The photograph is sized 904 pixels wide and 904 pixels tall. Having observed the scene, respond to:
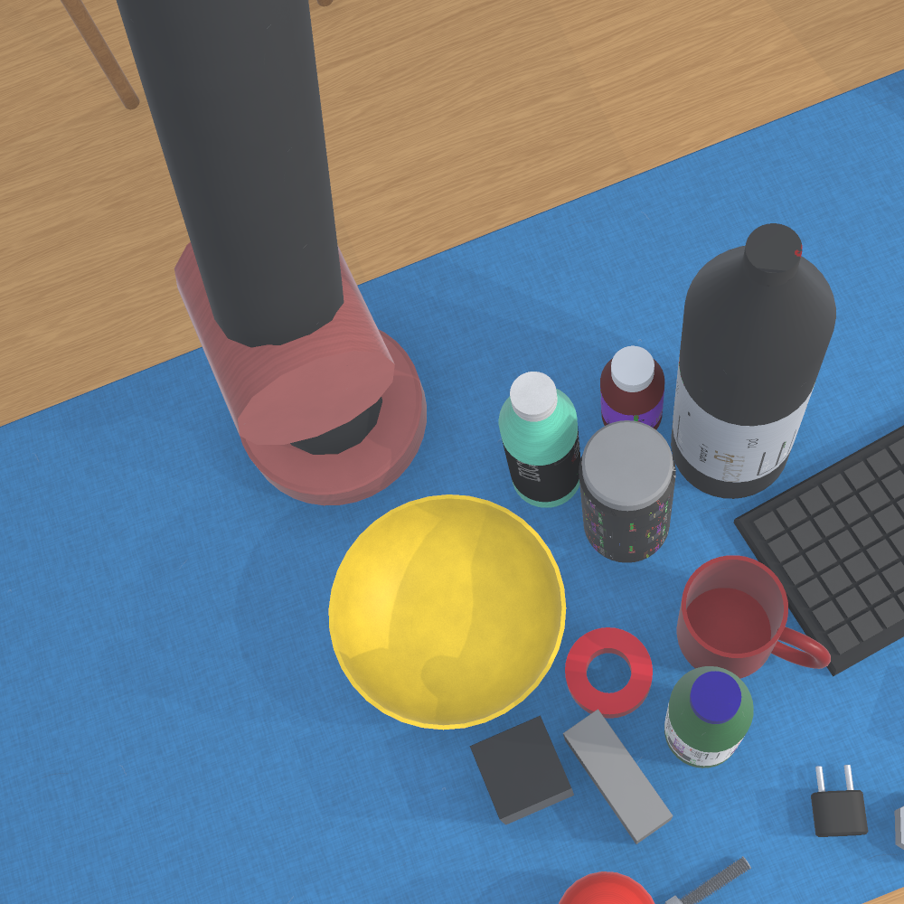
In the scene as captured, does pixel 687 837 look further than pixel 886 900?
No

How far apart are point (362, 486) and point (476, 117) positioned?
53.36 inches

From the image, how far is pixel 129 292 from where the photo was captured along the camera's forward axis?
7.191 ft

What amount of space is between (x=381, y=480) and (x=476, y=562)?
0.095 meters

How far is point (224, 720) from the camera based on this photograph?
0.988m

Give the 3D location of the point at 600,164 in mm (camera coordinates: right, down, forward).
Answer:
(240, -463, 2167)

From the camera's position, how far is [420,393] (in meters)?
1.021

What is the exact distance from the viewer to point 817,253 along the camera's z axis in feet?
3.462

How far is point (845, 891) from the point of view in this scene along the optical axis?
89.9cm

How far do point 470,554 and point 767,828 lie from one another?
0.927ft

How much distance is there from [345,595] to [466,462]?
145 mm

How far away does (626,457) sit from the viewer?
86.9 centimetres

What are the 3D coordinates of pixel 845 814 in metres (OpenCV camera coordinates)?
(0.262, 0.242, 0.894)

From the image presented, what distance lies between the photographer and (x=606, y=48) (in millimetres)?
2238

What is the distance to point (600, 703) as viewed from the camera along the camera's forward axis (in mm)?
941

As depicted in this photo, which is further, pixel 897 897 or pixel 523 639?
pixel 897 897

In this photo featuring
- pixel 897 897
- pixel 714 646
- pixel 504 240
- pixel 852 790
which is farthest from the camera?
pixel 897 897
